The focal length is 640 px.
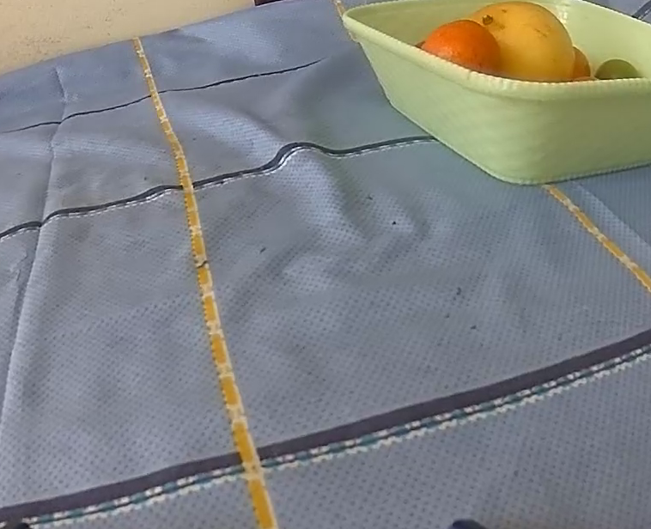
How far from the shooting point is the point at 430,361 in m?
0.20

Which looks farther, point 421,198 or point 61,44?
point 61,44

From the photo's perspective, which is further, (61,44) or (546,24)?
(61,44)

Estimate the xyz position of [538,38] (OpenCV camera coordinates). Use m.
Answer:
(0.107, -0.115, 0.294)

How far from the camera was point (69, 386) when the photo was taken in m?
0.20

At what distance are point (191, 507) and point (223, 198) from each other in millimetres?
157

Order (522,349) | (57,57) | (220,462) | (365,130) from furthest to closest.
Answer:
(57,57) > (365,130) > (522,349) > (220,462)

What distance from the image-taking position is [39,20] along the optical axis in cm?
46.1

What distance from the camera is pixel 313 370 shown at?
0.640ft

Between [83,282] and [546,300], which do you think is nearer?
[546,300]

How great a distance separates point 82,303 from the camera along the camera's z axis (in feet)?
0.76

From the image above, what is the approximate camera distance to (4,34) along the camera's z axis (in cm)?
45.7

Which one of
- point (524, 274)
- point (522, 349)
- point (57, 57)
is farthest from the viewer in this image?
point (57, 57)

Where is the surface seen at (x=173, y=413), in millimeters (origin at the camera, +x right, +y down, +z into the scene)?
(-45, 44, 183)

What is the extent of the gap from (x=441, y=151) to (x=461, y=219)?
6.2 centimetres

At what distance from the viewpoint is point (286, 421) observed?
179mm

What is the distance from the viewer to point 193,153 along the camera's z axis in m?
0.33

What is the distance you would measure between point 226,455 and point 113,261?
0.11m

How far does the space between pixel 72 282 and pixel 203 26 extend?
0.32 meters

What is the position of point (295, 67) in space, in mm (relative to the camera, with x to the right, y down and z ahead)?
(-19, -145, 456)

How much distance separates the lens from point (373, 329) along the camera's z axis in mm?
208

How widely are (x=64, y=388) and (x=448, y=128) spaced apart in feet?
0.68

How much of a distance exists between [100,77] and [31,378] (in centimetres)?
33.0
